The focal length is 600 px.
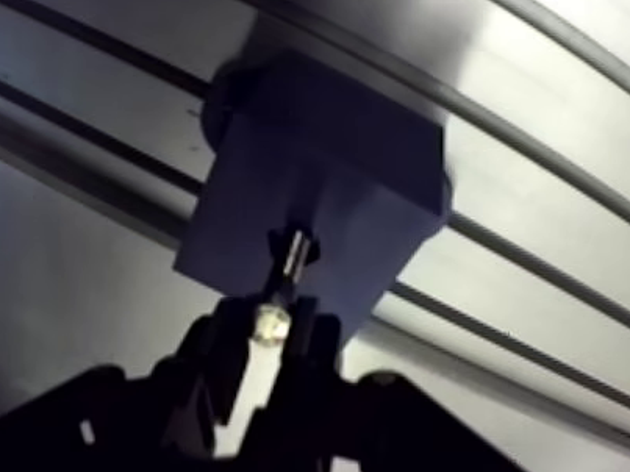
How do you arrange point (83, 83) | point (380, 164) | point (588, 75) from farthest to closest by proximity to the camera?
point (83, 83) > point (588, 75) > point (380, 164)

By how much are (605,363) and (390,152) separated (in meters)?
0.195

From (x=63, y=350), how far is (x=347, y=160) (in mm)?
272

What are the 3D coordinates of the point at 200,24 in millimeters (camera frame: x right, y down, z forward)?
(-50, -90, 240)

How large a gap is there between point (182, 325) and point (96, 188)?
0.091 m

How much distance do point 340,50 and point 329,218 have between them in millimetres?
80

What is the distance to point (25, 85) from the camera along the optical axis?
273 millimetres

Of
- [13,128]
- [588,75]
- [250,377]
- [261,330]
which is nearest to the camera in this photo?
[261,330]

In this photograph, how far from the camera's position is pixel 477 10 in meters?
0.215

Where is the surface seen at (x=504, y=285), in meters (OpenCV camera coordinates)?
(0.094, 0.024, 0.287)

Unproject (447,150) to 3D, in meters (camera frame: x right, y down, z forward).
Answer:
(0.057, -0.037, 0.252)

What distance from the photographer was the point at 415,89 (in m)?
0.242

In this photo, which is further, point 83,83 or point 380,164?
point 83,83

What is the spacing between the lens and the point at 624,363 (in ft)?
0.987

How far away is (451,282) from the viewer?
29.2cm

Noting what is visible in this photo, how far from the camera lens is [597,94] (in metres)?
0.223

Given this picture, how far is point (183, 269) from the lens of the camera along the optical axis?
0.736ft

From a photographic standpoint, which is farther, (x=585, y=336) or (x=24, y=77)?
(x=585, y=336)

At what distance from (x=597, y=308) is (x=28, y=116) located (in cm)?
31.5

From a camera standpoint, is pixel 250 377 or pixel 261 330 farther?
pixel 250 377

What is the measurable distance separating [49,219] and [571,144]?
265 mm

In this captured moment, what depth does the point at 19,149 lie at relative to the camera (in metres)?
0.293

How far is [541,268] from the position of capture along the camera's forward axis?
11.22 inches
